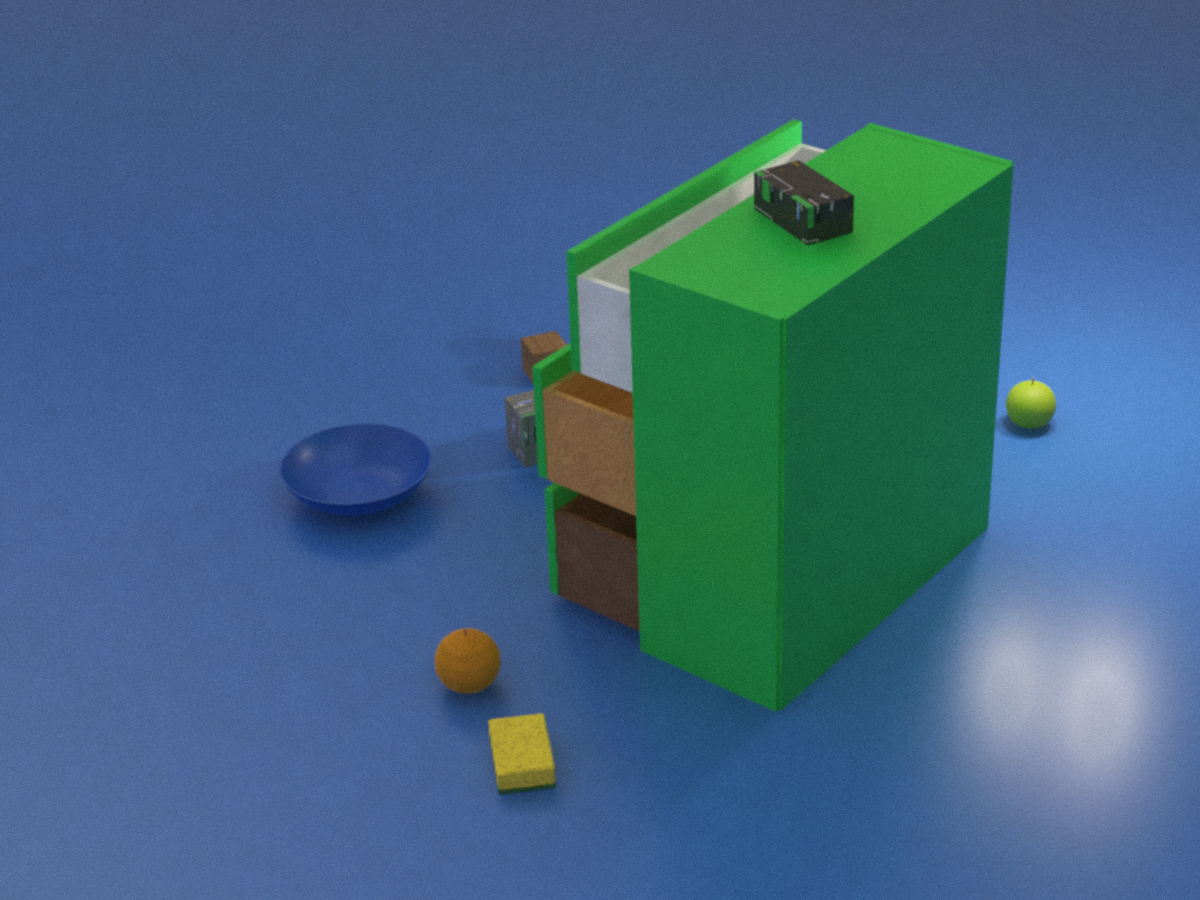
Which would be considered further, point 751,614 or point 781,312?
point 751,614

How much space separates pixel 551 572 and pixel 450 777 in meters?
0.33

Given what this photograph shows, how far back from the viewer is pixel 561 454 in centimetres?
248.9

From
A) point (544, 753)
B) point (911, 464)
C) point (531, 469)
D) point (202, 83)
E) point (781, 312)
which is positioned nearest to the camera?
point (781, 312)

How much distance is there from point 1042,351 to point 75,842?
4.943 ft

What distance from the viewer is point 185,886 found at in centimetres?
221.6

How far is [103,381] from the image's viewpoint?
121.85 inches

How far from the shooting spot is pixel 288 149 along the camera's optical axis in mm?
3754

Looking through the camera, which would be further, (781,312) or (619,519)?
(619,519)

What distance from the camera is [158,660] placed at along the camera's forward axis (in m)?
2.54

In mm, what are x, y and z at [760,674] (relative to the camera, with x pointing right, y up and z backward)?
(175, -245, -2410)

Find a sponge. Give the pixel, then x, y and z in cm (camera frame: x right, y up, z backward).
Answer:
[522,754], at (-8.2, -32.0, -232.7)

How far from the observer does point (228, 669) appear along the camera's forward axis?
251.9 centimetres

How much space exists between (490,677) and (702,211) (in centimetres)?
57.1

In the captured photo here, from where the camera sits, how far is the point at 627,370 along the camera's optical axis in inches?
92.91

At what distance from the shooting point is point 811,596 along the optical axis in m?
2.39

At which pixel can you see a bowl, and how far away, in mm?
[355,468], 2867 mm

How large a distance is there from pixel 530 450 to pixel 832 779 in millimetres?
717

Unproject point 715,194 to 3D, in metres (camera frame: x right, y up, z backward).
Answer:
(0.131, 0.289, -2.507)
